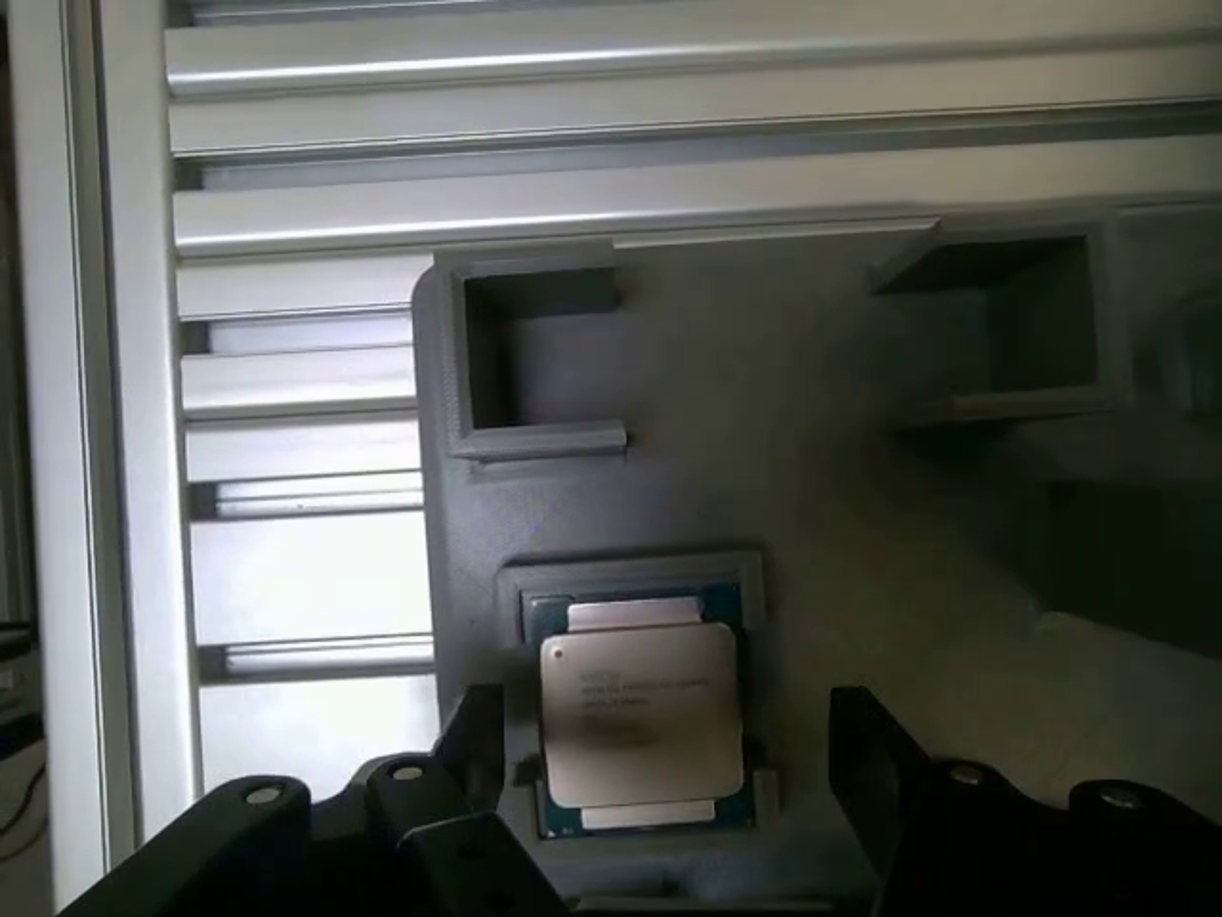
> How wide must the gripper open to fit around the small square silver-topped cpu at <642, 721> (mm)?
41 mm
> Give me the range from the camera to the small square silver-topped cpu at <642, 721>. Give it in mm.
156 mm
